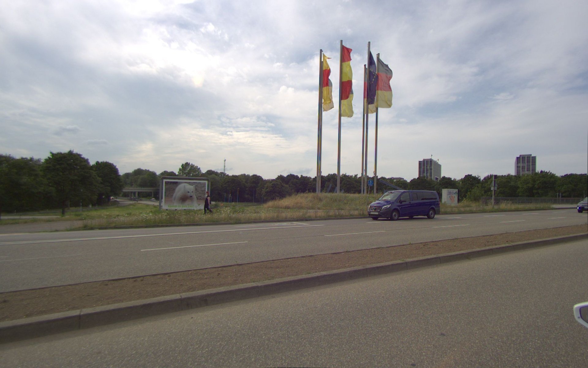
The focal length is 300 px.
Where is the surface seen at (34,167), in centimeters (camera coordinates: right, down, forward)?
(-4554, -310, 5251)

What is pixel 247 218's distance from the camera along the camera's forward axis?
17.9 metres

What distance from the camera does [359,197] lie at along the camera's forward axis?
33.7 metres

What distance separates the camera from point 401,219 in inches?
663

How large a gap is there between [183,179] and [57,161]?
1066 inches

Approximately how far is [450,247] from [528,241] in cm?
287

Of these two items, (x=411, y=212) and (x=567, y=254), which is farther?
(x=411, y=212)

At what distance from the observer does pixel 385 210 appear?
1883cm

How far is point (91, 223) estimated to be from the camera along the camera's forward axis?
50.1 ft

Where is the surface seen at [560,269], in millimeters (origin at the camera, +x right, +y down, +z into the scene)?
(5129, 1555, 5849)

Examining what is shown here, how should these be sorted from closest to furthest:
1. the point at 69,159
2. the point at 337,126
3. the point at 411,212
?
the point at 411,212
the point at 337,126
the point at 69,159

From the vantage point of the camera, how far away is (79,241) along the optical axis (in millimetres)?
9563

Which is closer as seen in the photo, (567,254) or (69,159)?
(567,254)

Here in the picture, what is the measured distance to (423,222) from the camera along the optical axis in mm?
15232

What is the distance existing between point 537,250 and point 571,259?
38.5 inches

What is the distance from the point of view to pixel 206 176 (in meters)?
55.6

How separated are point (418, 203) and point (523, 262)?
13808mm

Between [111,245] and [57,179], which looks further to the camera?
[57,179]

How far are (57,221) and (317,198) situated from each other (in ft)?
75.8

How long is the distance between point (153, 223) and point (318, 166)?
30187mm

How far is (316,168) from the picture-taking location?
40245mm

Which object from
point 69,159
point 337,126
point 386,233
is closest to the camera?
point 386,233

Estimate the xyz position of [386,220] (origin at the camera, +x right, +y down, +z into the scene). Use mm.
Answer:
(4912, 1801, 16337)
